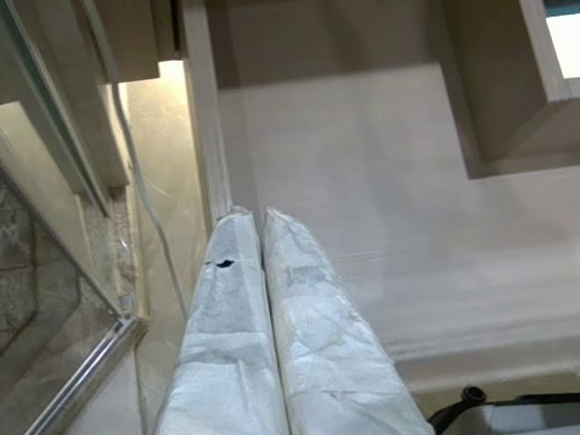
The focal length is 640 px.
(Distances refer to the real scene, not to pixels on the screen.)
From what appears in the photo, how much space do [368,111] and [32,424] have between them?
17.59 inches

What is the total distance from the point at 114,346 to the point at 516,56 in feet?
1.511

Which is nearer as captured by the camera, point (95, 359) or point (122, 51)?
point (122, 51)

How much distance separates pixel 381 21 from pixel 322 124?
0.120 meters

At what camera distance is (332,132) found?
0.561 metres

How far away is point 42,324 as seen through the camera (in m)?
0.659

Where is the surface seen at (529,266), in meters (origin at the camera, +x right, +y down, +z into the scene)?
(0.187, 0.040, 0.545)

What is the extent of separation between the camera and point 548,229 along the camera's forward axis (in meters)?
0.560

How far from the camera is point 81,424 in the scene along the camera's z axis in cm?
64.7

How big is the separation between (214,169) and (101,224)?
1.047 feet

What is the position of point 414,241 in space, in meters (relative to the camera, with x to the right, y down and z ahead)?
(0.095, 0.020, 0.538)

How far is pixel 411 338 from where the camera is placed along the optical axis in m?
0.509

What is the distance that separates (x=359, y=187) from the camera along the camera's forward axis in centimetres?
54.8

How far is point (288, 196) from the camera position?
53.5 centimetres

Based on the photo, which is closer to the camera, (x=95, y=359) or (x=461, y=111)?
(x=461, y=111)

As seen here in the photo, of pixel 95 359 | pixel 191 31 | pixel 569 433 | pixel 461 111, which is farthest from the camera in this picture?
pixel 95 359

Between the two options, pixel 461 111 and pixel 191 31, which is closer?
pixel 191 31

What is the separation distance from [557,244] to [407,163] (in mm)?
137

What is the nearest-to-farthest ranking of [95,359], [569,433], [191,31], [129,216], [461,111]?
[191,31], [569,433], [461,111], [95,359], [129,216]

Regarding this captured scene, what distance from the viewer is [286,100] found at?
0.566m

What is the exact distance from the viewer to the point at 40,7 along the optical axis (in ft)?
1.385

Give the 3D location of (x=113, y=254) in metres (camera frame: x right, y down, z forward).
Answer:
(-0.203, 0.041, 0.694)

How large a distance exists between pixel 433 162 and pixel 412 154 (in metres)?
0.019
